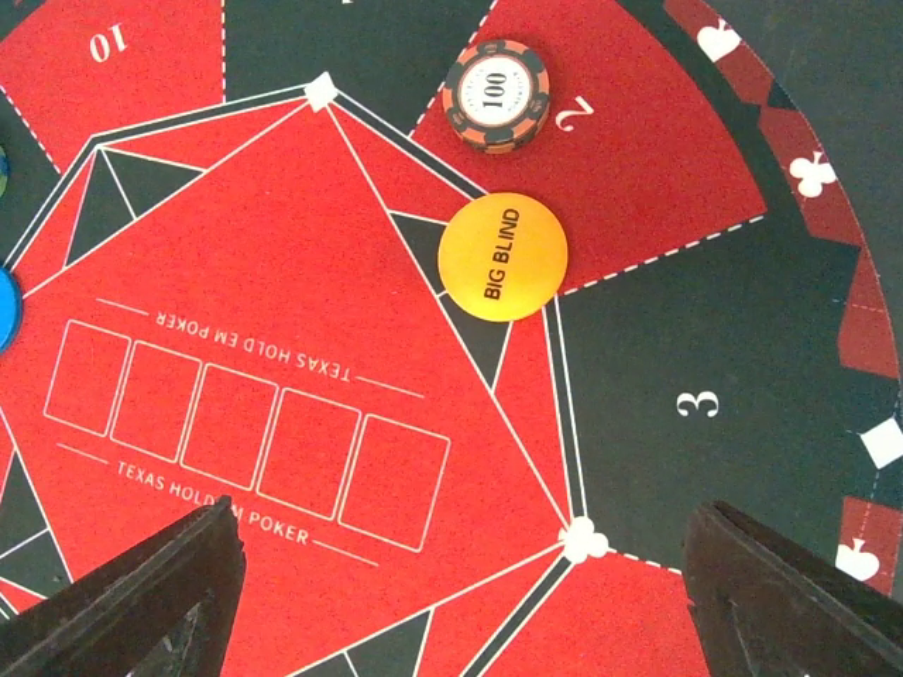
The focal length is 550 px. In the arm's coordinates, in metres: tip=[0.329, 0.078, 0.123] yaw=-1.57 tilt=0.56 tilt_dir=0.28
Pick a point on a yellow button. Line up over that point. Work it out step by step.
Yellow button: at (502, 247)
Where the gripper would land: (511, 452)
Gap right in the picture ~ -0.002 m
Gap up in the picture ~ 0.076 m
Picture right, in the arm's axes = (cos(yaw), sin(yaw)) = (cos(-1.57), sin(-1.57)) = (0.001, -1.000)
Picture up, in the arm's axes = (-sin(yaw), cos(yaw)) = (1.000, 0.001)
Move = gap right * picture right + gap up * picture up = -0.002 * (0.001, -1.000) + 0.076 * (1.000, 0.001) = (0.076, 0.002) m
Goal = tip + move = (0.329, 0.078) + (0.076, 0.002) = (0.405, 0.080) m
Distance to move = sqrt(0.076**2 + 0.002**2) = 0.076 m
Lined up before moving (within 0.02 m)? 0.076 >= 0.02, so no
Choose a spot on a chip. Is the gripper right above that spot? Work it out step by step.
Chip: at (497, 85)
Where the gripper would land: (511, 452)
Gap right in the picture ~ -0.003 m
Gap up in the picture ~ 0.136 m
Picture right, in the arm's axes = (cos(yaw), sin(yaw)) = (cos(-1.57), sin(-1.57)) = (0.001, -1.000)
Picture up, in the arm's axes = (-sin(yaw), cos(yaw)) = (1.000, 0.001)
Move = gap right * picture right + gap up * picture up = -0.003 * (0.001, -1.000) + 0.136 * (1.000, 0.001) = (0.136, 0.003) m
Goal = tip + move = (0.329, 0.078) + (0.136, 0.003) = (0.465, 0.081) m
Distance to move = sqrt(0.136**2 + 0.003**2) = 0.136 m
Lined up (within 0.02 m)? 0.136 >= 0.02, so no
